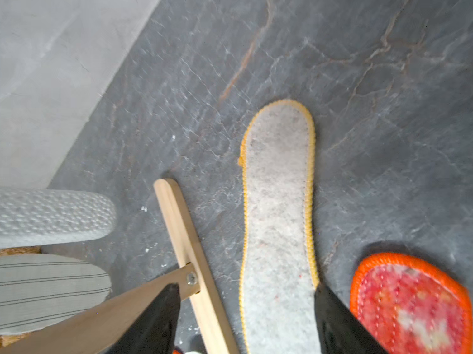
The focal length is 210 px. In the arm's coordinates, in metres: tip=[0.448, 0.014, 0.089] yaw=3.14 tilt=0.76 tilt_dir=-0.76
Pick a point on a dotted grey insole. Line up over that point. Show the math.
Dotted grey insole: pixel (8, 216)
Going straight down, the gripper lands at: (302, 254)
Gap right in the image: about -0.236 m
Gap up in the image: about 0.016 m
Image right, in the arm's axes = (cos(yaw), sin(yaw)) = (cos(3.14), sin(3.14)) = (-1.000, 0.002)
Image up, in the arm's axes = (-sin(yaw), cos(yaw)) = (-0.002, -1.000)
Move = gap right * image right + gap up * image up = -0.236 * (-1.000, 0.002) + 0.016 * (-0.002, -1.000) = (0.236, -0.016) m
New position = tip + move = (0.448, 0.014) + (0.236, -0.016) = (0.684, -0.002) m
Distance to move = sqrt(0.236^2 + (-0.016)^2) = 0.237 m
Lined up already (within 0.02 m)? 0.237 >= 0.02, so no
